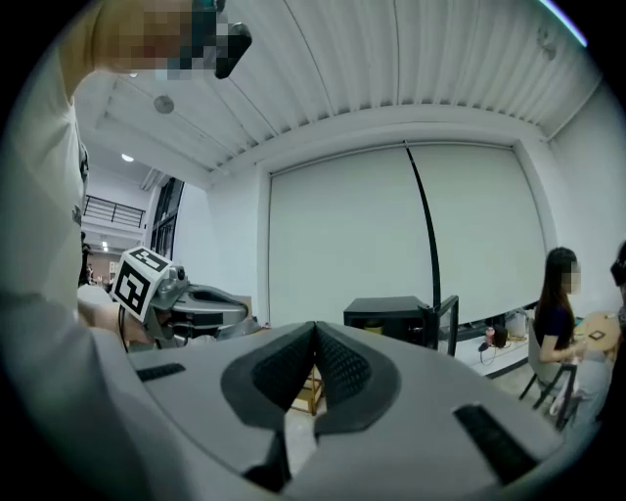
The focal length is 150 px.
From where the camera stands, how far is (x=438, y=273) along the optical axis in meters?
1.152

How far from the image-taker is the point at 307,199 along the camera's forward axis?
5.644 ft

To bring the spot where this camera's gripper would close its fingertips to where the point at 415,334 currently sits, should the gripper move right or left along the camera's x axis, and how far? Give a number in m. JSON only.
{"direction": "right", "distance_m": 0.480}

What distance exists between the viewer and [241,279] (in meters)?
1.668

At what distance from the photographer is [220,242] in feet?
6.235

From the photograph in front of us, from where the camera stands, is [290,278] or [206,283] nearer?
[290,278]

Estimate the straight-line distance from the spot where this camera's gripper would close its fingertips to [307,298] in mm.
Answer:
1516

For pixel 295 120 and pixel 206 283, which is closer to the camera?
pixel 295 120

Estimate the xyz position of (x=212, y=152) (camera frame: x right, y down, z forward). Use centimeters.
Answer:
(-154.2, -149.5, 172.7)

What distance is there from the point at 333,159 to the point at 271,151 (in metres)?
0.823

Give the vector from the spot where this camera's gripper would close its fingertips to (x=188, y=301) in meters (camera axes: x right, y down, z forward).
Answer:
(-0.167, 0.017, 0.055)

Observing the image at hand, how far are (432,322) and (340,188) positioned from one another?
152.0 centimetres

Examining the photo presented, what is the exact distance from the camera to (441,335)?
0.451 metres

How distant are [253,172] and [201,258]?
158.5 cm

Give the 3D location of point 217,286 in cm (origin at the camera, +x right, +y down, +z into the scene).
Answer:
(-135.2, 48.8, 181.8)

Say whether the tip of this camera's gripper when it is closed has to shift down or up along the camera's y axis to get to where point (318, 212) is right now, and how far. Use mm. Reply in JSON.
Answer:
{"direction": "up", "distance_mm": 487}

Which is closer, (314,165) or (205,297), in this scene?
(205,297)

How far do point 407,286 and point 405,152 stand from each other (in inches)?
59.55

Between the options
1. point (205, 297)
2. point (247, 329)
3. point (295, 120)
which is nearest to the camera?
point (205, 297)

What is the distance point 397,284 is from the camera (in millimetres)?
1302

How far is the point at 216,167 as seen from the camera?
2.013 metres

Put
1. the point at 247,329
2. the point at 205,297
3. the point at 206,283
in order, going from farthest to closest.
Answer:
1. the point at 206,283
2. the point at 247,329
3. the point at 205,297

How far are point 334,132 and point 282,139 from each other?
0.682 metres

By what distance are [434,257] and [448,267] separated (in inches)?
6.52

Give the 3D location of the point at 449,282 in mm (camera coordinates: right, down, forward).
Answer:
(1272, 295, 1103)

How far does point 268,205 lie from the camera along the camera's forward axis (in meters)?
1.889

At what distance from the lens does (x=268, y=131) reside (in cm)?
159.3
